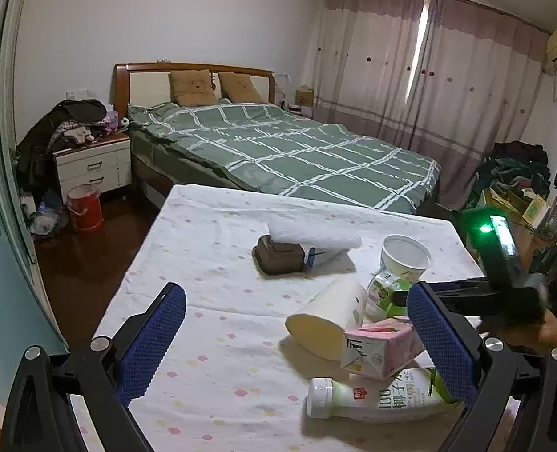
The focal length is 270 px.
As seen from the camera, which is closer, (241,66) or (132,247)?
(132,247)

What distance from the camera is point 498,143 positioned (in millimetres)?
1996

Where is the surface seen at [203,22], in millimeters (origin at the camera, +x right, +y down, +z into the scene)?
(-737, -1890, 1982)

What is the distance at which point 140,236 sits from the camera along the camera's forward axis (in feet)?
5.089

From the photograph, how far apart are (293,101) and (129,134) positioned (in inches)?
96.23

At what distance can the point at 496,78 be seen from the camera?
6.281 feet

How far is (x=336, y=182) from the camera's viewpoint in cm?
121.6

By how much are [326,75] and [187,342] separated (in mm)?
3617

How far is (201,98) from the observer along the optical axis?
6.944 feet

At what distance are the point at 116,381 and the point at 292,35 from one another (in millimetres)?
3723

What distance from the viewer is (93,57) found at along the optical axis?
4.681 ft

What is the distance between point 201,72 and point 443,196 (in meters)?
2.865

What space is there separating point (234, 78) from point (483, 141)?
2761 mm

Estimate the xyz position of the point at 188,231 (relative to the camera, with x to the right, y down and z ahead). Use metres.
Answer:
(-0.150, 0.011, 0.443)

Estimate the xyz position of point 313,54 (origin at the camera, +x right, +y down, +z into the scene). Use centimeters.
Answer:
(45.6, -231.0, 316.3)

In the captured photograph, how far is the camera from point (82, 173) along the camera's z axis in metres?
1.462

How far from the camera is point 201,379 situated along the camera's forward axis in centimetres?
23.3

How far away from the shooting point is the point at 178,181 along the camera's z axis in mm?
1457

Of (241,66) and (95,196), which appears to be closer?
(95,196)

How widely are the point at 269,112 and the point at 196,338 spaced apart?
255.9cm

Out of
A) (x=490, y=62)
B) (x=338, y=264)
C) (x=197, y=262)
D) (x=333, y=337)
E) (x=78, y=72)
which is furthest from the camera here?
(x=490, y=62)

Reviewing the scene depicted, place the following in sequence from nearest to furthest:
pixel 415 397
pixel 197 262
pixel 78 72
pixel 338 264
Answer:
pixel 415 397 → pixel 197 262 → pixel 338 264 → pixel 78 72
